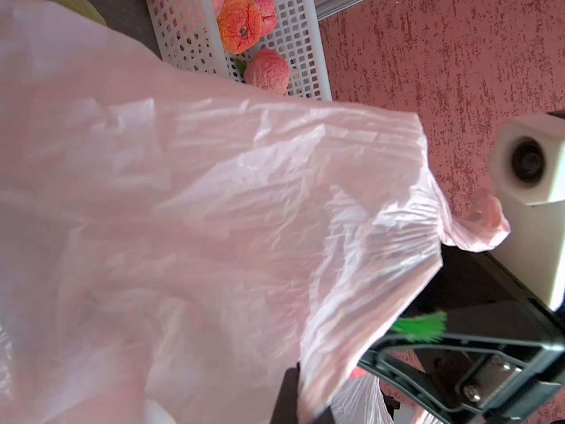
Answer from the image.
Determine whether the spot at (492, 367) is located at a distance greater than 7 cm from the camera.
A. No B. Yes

B. Yes

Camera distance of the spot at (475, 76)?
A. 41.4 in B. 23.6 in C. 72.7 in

B. 23.6 in

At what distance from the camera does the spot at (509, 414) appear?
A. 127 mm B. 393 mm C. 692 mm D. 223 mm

A. 127 mm

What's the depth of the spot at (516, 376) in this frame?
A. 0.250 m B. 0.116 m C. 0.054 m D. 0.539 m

B. 0.116 m

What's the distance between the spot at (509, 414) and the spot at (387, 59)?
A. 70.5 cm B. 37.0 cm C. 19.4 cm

A. 70.5 cm

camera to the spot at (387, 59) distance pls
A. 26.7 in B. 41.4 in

A. 26.7 in

